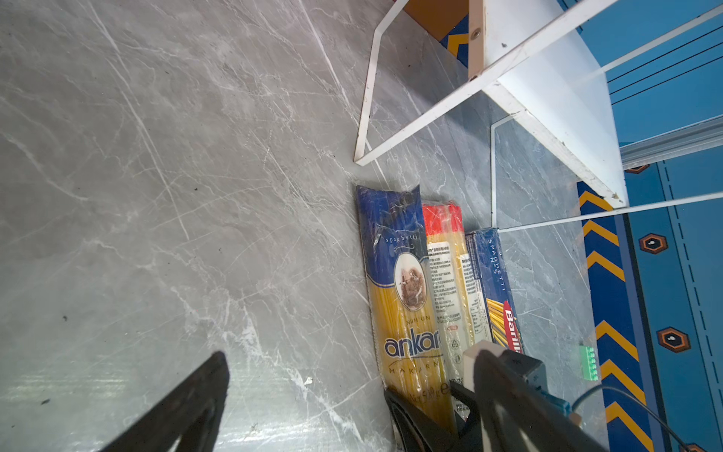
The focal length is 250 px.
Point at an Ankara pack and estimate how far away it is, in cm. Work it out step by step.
Location: (399, 281)
Edges: (371, 313), (433, 304)
Apparent size = √((433 - 371)² + (313 - 304)²) = 63 px
Physical size ≈ 6.9 cm
Depth = focal length · physical size / apparent size = 250 · 6.9 / 63 = 27.4 cm
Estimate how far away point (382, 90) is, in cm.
35.2
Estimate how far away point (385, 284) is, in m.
0.27
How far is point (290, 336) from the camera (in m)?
0.23
